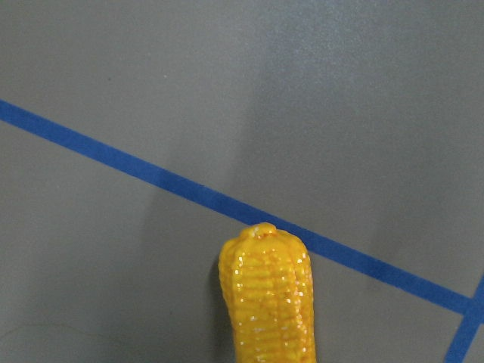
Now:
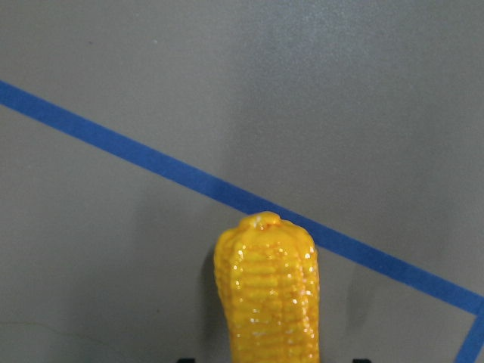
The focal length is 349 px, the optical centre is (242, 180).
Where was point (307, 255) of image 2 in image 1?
[299, 261]
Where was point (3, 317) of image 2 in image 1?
[35, 320]
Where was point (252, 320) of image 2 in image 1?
[251, 318]
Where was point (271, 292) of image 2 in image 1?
[268, 293]
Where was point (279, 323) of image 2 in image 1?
[275, 320]
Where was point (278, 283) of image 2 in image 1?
[273, 285]
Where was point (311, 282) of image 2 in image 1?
[303, 284]
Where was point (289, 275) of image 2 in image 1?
[283, 278]
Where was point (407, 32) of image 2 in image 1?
[387, 59]
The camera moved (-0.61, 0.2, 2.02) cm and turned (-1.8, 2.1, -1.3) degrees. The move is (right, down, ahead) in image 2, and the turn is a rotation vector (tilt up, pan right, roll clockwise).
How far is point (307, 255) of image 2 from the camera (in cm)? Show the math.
Match in image 1: (299, 261)
Lens distortion: small
Without the rotation = (299, 261) rotated by (1.8, -2.1, 1.3) degrees = (284, 250)
Shift in x = 284 - 307 = -23 px
Pixels from centre = 284 - 242 = 42 px
Depth = (focal length * move right - pixels from centre * move ahead) / shift = (349 * (-0.61) - 42 * 2.02) / (-23) = (-212.89 - 84.84) / (-23) = -297.73 / (-23) = 12.9 cm
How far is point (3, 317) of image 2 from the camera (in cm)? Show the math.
Match in image 1: (35, 320)
Lens distortion: small
Without the rotation = (35, 320) rotated by (1.8, -2.1, 1.3) degrees = (17, 306)
Shift in x = 17 - 3 = 14 px
Pixels from centre = 17 - 242 = -225 px
Depth = (focal length * move right - pixels from centre * move ahead) / shift = (349 * (-0.61) - (-225) * 2.02) / 14 = (-212.89 - (-454.5)) / 14 = 241.61 / 14 = 17.3 cm
